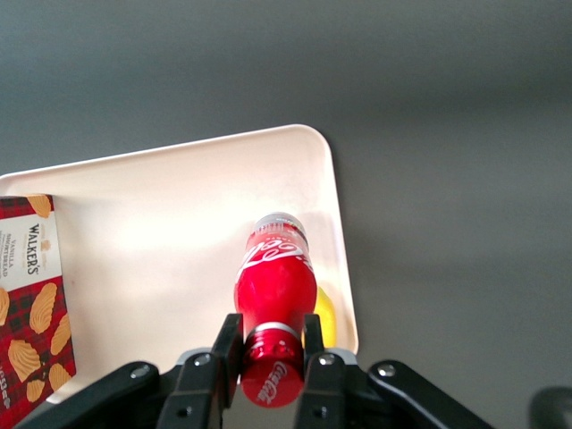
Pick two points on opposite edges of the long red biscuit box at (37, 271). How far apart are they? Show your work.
Physical span ≈ 20.4 cm
Edges: (37, 197), (37, 404)
Apparent span = 404 − 197 = 207 px
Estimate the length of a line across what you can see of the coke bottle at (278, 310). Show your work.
Physical span ≈ 3.8 cm
Edges: (236, 310), (314, 310)
Apparent span = 314 − 236 = 78 px
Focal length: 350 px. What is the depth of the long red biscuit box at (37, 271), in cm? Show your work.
Distance = focal length × physical span / apparent span = 350 × 20.4 / 207 = 34.5 cm
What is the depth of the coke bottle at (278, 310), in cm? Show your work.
Distance = focal length × physical span / apparent span = 350 × 3.8 / 78 = 17.1 cm
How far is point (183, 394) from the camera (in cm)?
8.8
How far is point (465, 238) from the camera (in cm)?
35.7
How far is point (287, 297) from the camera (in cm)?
16.0
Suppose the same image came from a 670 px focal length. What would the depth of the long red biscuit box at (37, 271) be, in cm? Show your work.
Distance = focal length × physical span / apparent span = 670 × 20.4 / 207 = 66.0 cm
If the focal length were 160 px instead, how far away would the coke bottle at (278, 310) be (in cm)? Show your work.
Distance = focal length × physical span / apparent span = 160 × 3.8 / 78 = 7.8 cm
